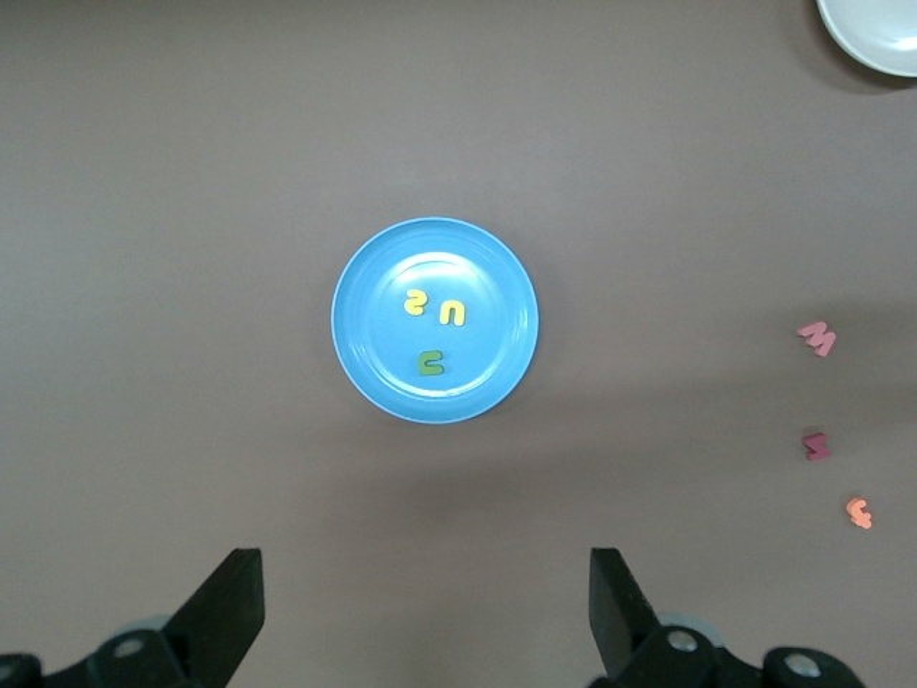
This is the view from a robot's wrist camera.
Q: Is the width of the blue plate above 30 centimetres? Write 1 for yes and 0 for no.
A: 0
